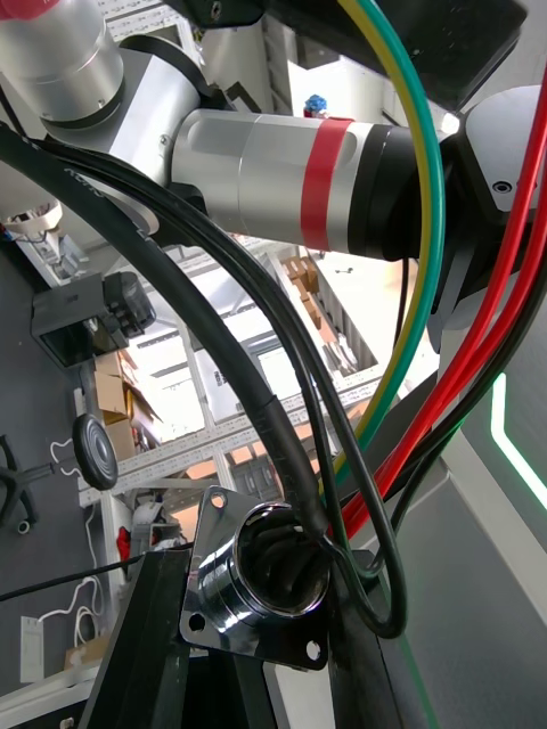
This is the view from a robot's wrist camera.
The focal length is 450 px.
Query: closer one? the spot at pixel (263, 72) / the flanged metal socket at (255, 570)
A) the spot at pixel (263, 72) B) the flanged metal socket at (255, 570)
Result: B
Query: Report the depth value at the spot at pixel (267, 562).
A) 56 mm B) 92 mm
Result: B
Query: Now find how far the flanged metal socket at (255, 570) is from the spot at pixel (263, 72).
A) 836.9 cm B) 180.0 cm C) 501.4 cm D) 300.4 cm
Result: D
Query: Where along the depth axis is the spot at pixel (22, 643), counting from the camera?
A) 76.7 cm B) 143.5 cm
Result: B
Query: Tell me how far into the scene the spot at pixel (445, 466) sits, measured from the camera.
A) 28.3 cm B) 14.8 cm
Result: B
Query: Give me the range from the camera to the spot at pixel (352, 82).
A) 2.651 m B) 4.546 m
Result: A
